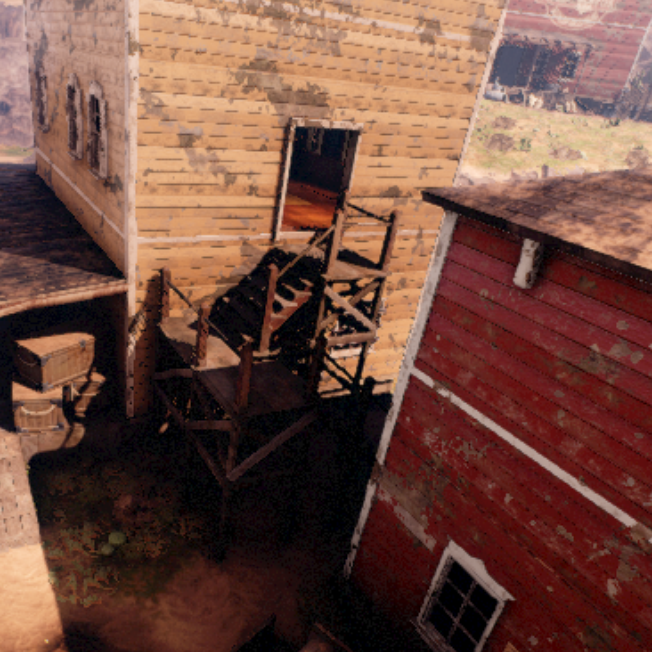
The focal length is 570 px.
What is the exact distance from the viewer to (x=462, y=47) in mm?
13318

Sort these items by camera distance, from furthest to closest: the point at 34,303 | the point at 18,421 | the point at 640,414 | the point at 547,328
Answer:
the point at 18,421 > the point at 34,303 > the point at 547,328 > the point at 640,414

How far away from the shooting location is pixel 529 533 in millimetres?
6306

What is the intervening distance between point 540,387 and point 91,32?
10.4 metres

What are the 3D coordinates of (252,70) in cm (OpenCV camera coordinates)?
(-143, -450, 1085)

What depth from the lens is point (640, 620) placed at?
5.39m

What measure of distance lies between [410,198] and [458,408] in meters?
8.24

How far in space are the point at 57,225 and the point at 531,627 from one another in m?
12.9

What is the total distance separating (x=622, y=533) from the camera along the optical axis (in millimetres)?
5499

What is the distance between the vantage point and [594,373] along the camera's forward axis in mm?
5670

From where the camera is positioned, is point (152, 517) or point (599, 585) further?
point (152, 517)

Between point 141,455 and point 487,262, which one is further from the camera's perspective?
point 141,455

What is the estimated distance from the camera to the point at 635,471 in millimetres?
5402

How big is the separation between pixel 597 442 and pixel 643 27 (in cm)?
4496

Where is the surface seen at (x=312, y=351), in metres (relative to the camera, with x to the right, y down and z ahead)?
(-0.27, 0.46, 9.22)

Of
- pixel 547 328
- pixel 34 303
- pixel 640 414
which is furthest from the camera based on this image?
pixel 34 303

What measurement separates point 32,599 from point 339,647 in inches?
207

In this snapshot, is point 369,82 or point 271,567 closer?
point 271,567

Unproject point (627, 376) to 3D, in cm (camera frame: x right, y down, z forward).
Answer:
(259, 50, 544)

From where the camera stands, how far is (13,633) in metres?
7.85

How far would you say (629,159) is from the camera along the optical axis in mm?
31213

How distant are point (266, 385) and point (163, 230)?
3.75 meters

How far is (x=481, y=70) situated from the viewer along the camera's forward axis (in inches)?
547
